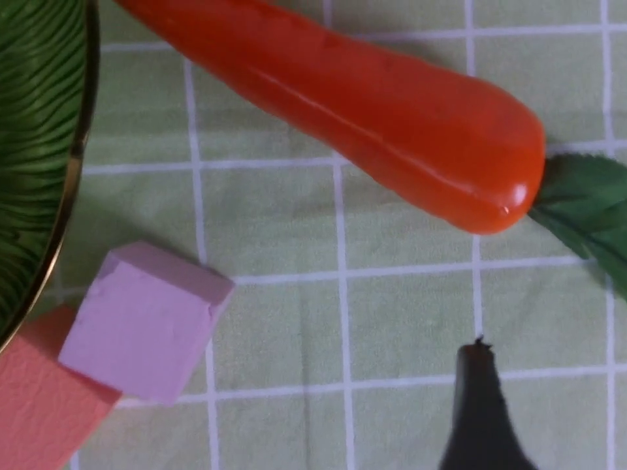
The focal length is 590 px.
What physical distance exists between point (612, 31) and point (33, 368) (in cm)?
22.0

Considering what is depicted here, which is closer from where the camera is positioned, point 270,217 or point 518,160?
point 518,160

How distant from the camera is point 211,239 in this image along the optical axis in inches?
8.33

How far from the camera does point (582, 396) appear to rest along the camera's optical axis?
0.21m

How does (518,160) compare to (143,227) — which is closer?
(518,160)

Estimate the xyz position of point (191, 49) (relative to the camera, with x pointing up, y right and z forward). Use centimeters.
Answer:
(5.9, -3.9, 19.4)

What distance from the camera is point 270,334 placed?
0.700ft

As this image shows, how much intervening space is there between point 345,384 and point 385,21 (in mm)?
130

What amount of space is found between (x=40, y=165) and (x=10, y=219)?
0.02 meters

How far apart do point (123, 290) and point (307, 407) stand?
0.261ft

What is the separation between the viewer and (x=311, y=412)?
21.5 centimetres

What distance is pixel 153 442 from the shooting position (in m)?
0.22

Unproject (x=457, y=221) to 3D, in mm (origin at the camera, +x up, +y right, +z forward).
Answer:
(4, 45, 183)

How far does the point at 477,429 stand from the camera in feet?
0.27

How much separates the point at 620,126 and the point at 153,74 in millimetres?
166

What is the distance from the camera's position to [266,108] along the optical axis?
0.20 m

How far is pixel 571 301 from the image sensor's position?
0.21 m

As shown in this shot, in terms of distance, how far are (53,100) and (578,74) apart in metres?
0.18

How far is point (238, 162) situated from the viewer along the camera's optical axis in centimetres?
21.1

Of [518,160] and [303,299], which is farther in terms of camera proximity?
[303,299]

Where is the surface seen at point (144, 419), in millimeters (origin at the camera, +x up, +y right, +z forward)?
(-66, -60, 215)
